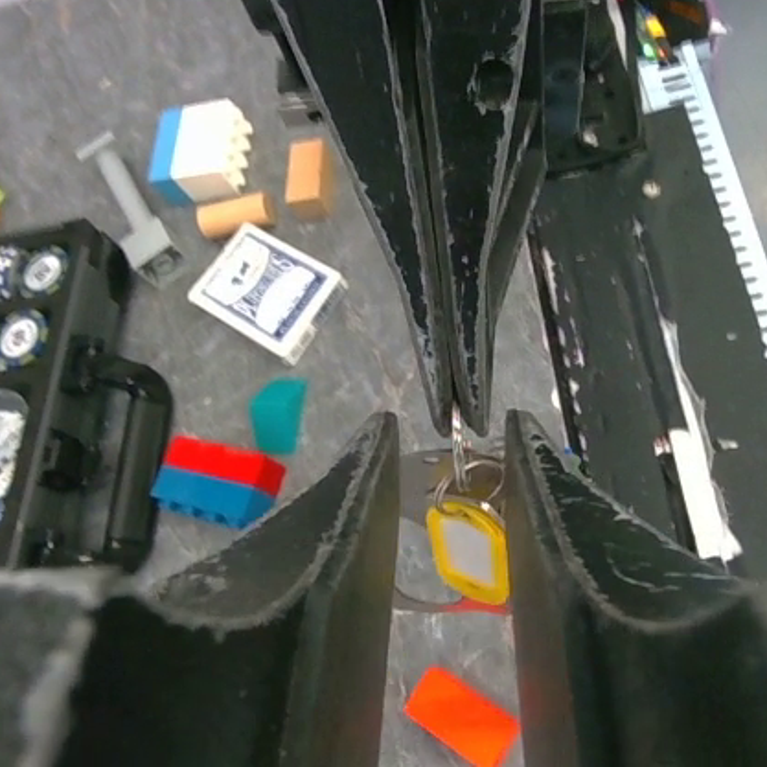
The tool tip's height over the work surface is 296 mm.
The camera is 435 mm above the work surface.
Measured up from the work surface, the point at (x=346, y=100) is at 326 mm.
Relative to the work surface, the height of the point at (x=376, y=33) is 336 mm.
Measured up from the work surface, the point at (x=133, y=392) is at 26 mm.
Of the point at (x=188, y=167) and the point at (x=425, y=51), the point at (x=425, y=51) is higher.
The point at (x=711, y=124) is 0 mm above the work surface.
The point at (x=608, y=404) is 0 mm above the work surface.
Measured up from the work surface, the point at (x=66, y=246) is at 51 mm.
